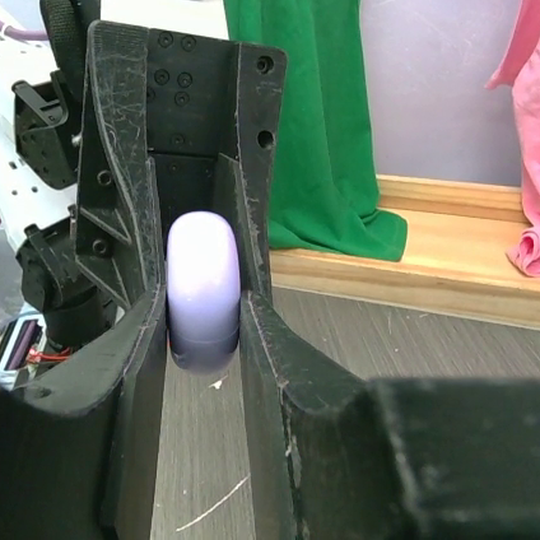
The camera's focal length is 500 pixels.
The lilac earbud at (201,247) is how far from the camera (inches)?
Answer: 5.4 in
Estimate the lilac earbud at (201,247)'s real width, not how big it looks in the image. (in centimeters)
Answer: 1.9 cm
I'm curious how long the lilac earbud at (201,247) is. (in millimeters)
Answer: 46 mm
